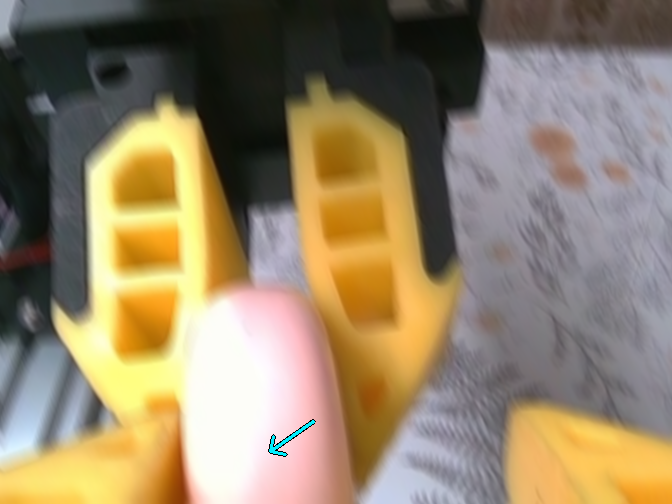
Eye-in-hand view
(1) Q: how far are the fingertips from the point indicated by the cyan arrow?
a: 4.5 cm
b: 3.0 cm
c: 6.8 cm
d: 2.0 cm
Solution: d
